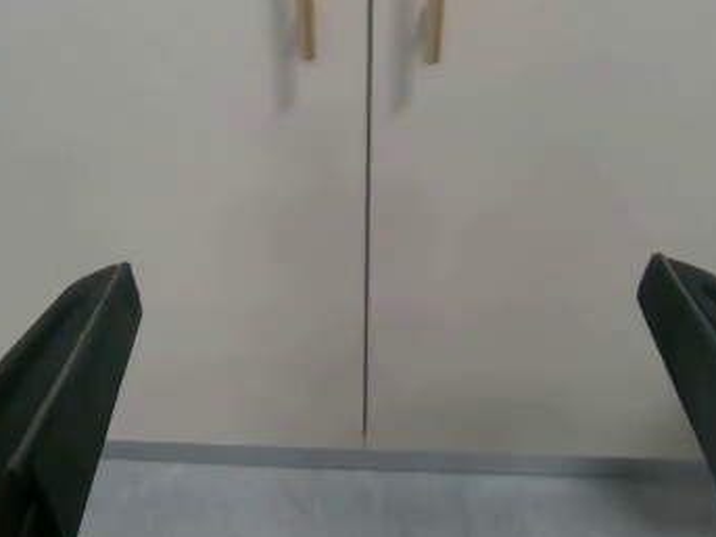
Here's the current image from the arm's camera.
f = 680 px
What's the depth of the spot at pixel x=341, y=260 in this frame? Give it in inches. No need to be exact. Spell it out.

twenty-two inches

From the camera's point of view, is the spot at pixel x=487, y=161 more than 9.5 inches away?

yes

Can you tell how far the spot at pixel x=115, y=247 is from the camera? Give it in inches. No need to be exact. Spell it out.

twenty-two inches

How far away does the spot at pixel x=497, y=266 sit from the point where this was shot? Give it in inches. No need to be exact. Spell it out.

twenty-two inches

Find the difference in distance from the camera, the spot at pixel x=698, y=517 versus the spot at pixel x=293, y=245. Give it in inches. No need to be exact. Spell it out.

nine inches

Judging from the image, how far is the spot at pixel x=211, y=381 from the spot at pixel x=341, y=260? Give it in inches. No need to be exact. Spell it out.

eight inches

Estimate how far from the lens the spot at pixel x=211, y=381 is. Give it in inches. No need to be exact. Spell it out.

twenty-six inches

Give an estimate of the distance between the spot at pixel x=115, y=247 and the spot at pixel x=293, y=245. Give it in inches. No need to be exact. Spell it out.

six inches

